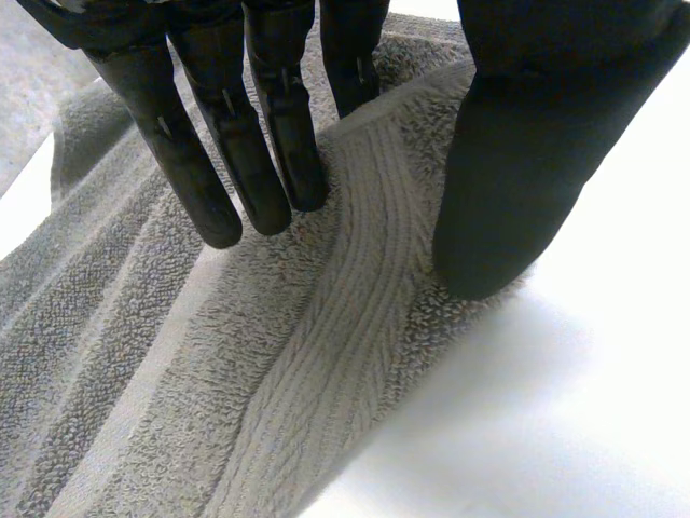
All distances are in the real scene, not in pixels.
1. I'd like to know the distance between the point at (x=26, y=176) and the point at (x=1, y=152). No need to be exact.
Approximately 7 cm
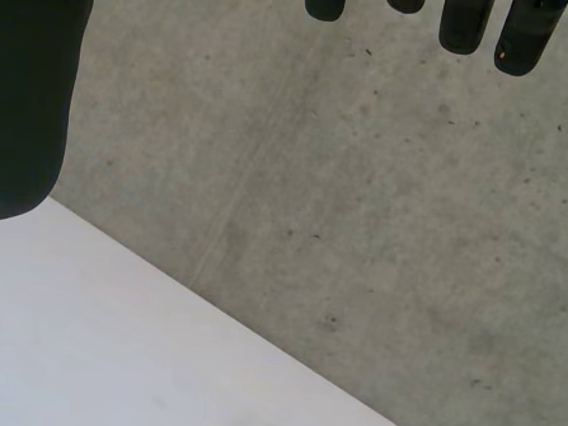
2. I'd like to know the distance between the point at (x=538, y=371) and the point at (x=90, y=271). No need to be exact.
Approximately 59 cm
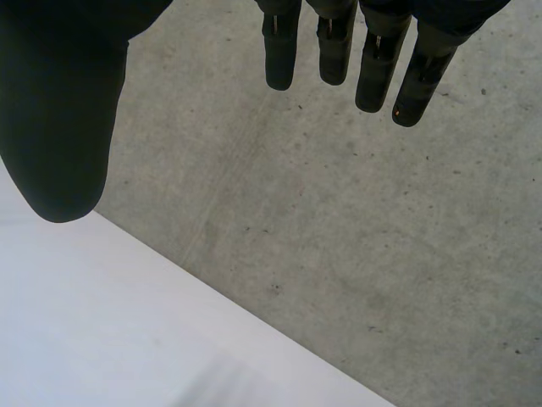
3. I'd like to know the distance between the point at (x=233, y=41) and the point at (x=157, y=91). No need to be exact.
Approximately 20 cm
